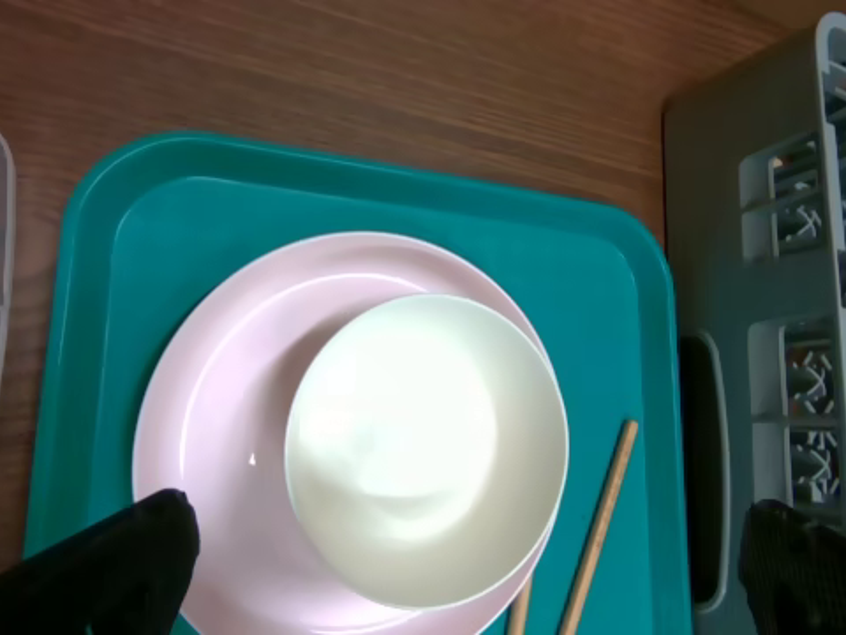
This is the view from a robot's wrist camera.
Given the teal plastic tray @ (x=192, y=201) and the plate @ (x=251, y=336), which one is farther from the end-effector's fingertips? teal plastic tray
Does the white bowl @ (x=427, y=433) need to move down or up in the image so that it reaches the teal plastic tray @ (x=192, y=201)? up
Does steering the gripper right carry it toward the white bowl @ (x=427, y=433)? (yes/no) No.
